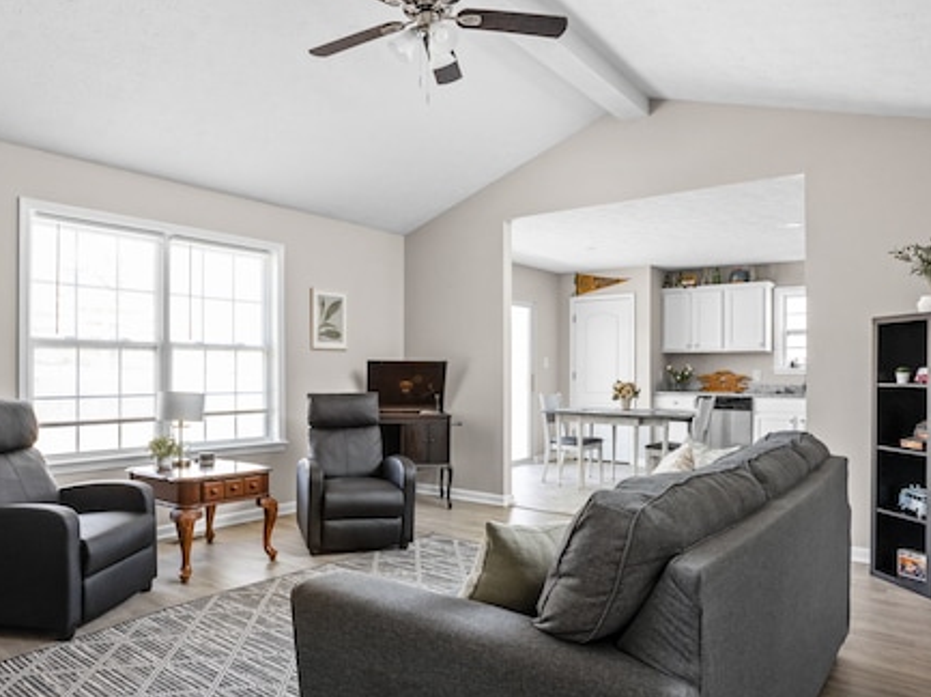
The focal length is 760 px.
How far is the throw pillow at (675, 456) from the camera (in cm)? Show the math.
Endpoints: (651, 470), (693, 460)
True span ~ 17.4 cm
Span in the image = sqrt((693 - 651)**2 + (470 - 460)**2) = 43 px
Depth = focal length * true span / span in the image = 760 * 17.4 / 43 = 307.5 cm
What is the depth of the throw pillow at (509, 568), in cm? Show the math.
Endpoints: (560, 521), (529, 615)
True span ~ 25.6 cm
Span in the image = sqrt((560 - 529)**2 + (615 - 521)**2) = 99 px
Depth = focal length * true span / span in the image = 760 * 25.6 / 99 = 196.5 cm
